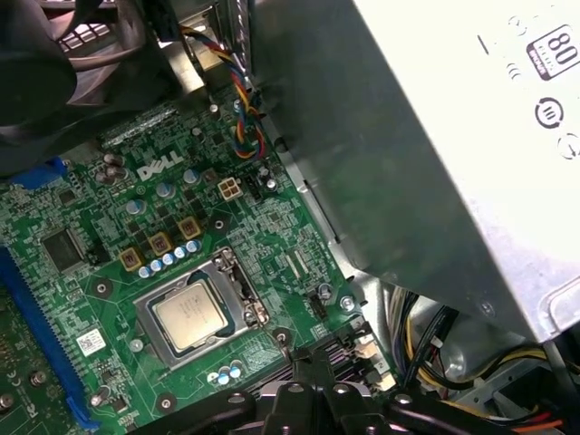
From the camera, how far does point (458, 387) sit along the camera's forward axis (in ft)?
0.662

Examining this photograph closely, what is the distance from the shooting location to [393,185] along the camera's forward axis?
10.2 cm

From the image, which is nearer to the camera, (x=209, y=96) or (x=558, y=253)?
(x=558, y=253)

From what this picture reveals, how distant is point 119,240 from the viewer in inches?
8.04

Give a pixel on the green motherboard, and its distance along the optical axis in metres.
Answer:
[273, 239], 0.211 metres

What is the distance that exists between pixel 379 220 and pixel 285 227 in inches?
3.52

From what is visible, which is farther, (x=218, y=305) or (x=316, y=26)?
(x=218, y=305)

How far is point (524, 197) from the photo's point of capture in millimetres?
74

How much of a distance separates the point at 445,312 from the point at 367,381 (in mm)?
58

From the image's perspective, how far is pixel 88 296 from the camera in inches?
7.95

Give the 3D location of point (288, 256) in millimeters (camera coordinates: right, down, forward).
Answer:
(-1, 21, 212)

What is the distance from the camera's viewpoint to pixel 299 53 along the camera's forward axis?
11.8 cm

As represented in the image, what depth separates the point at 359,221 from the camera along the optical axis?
15.7 centimetres

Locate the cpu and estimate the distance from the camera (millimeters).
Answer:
(188, 314), 201 millimeters

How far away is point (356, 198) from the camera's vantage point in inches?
5.60

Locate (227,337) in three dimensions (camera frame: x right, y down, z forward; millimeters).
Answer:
(-36, 66, 203)

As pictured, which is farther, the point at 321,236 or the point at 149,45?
the point at 321,236

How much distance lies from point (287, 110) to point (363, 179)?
70 millimetres

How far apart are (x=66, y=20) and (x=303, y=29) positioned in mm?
71

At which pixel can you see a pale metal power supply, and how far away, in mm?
[435,136], 73 mm
